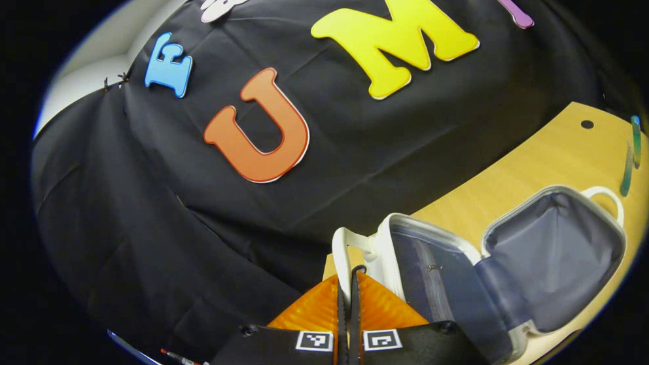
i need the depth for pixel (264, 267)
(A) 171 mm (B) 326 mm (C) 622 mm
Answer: C
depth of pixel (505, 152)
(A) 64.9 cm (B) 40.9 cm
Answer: B
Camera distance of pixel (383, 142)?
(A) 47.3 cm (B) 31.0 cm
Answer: A
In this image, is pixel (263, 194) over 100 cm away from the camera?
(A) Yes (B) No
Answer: B
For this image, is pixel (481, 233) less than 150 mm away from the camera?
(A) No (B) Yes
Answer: A
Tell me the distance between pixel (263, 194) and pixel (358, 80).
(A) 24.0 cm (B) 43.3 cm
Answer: B
